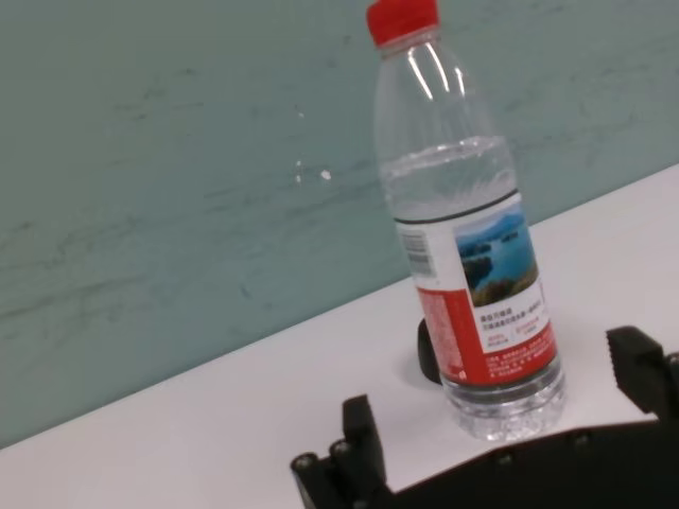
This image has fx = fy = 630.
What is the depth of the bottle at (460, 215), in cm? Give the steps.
Real span ≈ 6.0 cm
Opposite edges: (399, 233), (520, 199)
Span in pixels = √((520 - 399)² + (233 - 199)²) = 126 px
Distance = focal length × real span / span in pixels = 630 × 6.0 / 126 = 30.0 cm
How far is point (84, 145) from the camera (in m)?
0.511
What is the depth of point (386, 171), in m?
0.311
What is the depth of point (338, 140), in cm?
59.0
